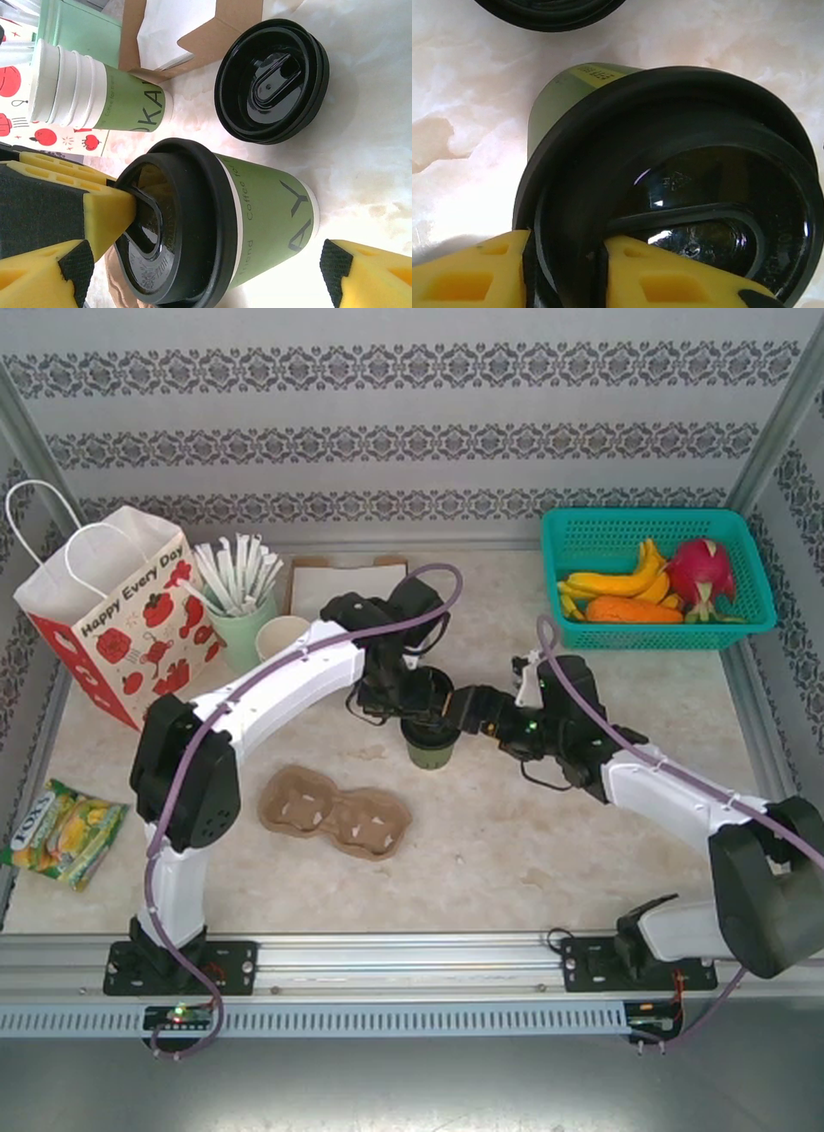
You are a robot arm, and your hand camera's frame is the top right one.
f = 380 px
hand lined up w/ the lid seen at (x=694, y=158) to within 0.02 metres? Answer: no
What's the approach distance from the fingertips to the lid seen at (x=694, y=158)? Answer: It's 0.6 centimetres.
